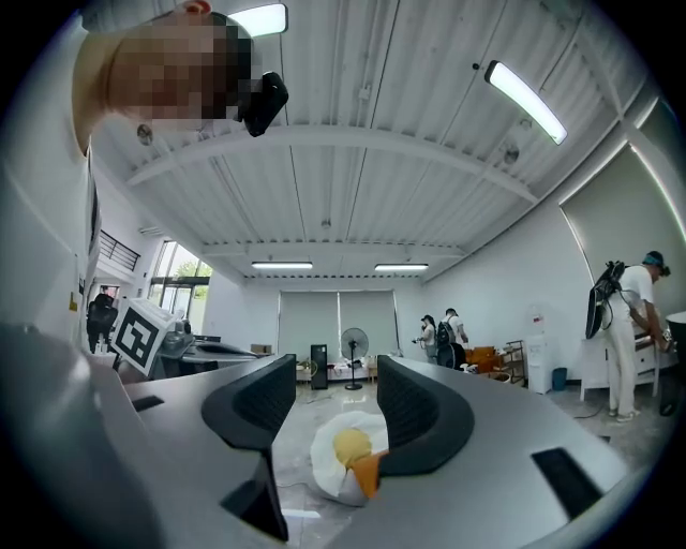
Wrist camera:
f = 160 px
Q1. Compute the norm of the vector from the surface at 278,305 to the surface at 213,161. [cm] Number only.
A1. 369

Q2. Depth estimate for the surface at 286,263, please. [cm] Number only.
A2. 289

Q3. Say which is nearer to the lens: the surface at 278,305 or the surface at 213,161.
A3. surface at 213,161

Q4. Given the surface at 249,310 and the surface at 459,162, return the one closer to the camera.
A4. surface at 459,162

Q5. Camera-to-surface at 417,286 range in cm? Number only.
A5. 482

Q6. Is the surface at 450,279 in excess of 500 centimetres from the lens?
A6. No.

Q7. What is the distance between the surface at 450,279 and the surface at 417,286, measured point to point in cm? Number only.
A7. 119

